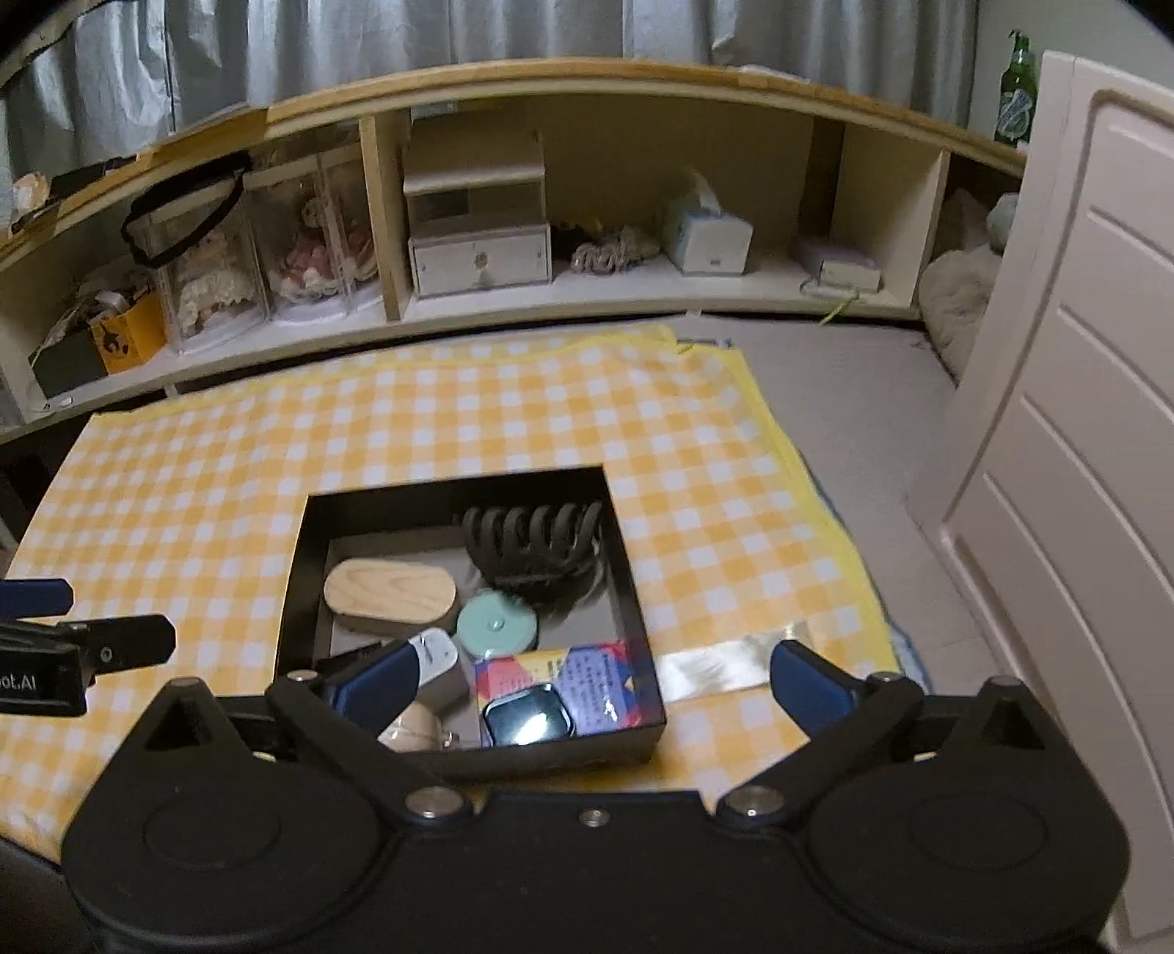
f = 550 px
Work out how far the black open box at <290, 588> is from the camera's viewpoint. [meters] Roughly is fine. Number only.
0.29
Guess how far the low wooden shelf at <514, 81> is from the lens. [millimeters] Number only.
414
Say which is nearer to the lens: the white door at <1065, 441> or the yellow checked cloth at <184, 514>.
white door
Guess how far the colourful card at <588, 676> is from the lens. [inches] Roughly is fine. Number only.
12
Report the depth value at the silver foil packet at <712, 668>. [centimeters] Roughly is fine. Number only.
32
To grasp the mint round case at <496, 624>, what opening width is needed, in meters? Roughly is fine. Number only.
0.05
